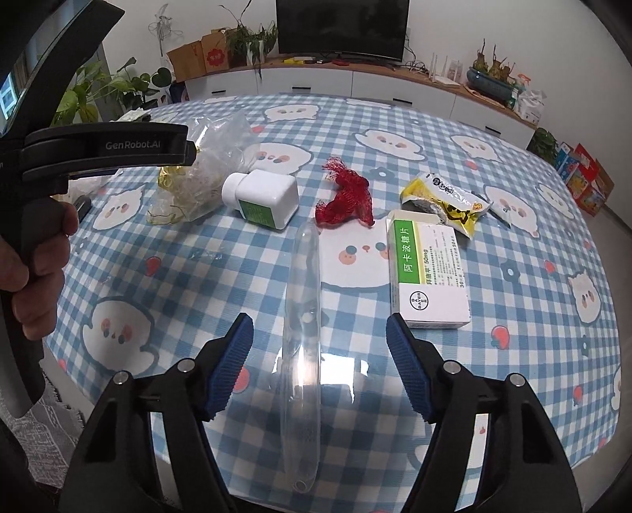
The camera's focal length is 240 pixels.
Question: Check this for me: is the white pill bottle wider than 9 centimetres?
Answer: no

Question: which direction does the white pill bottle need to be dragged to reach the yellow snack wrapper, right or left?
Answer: right

